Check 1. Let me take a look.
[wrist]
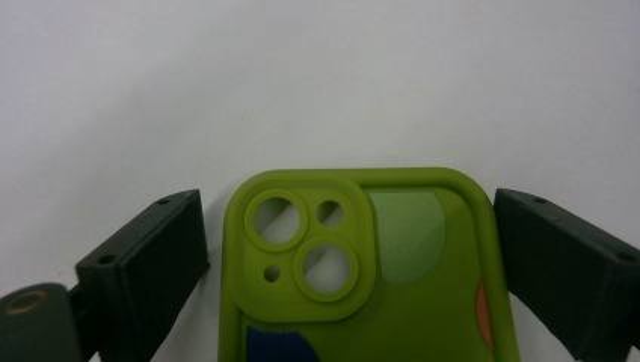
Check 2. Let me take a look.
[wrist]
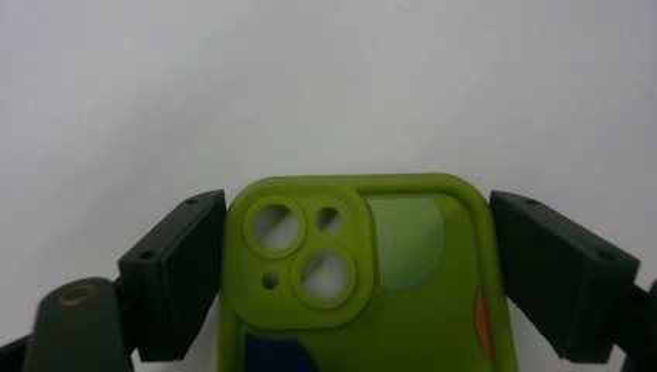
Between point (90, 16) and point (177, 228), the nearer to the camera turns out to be point (177, 228).
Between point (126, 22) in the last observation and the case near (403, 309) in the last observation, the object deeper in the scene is point (126, 22) in the last observation.
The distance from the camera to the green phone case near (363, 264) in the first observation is 89 millimetres.
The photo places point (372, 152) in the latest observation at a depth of 115 millimetres.
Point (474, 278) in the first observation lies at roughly 89 millimetres from the camera.
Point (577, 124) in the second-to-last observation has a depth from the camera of 116 millimetres.
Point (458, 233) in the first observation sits 92 millimetres from the camera.
